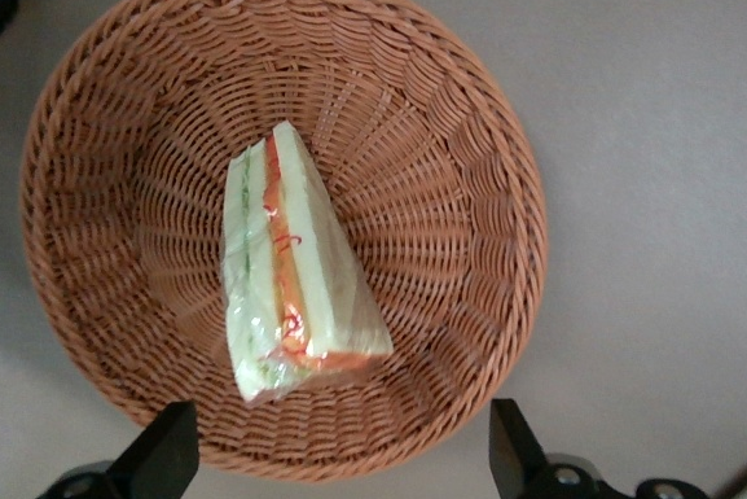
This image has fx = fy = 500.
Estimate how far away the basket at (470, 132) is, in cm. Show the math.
Actual size ≈ 28.7 cm
Opposite edges: (90, 26), (476, 412)
Size in pixels = √((476 − 90)² + (412 − 26)²) = 546 px
Depth = focal length × actual size ÷ size in pixels = 500 × 28.7 ÷ 546 = 26.3 cm
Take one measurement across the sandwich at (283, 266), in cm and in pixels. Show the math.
Actual size ≈ 7.0 cm
Opposite edges: (224, 290), (348, 241)
Size in pixels = √((348 − 224)² + (290 − 241)²) = 133 px
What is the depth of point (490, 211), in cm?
28.0
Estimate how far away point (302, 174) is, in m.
0.261
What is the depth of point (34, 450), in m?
0.397
